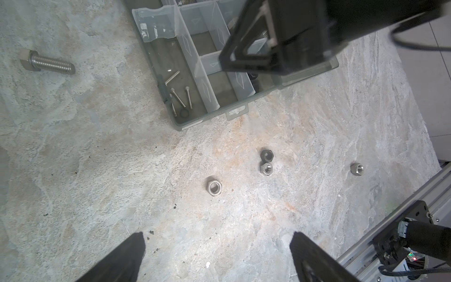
Operator: Suppose the silver nut near (266,166) and the thin screw near (187,88) trade spots. Would the silver nut near (266,166) then be the one farther right in the image?
Robot: No.
Operator: To crop the silver nut near (266,166) out of this picture while leaving the thin screw near (187,88) in, which edge, left or right, should the crop come from?
Robot: Right.
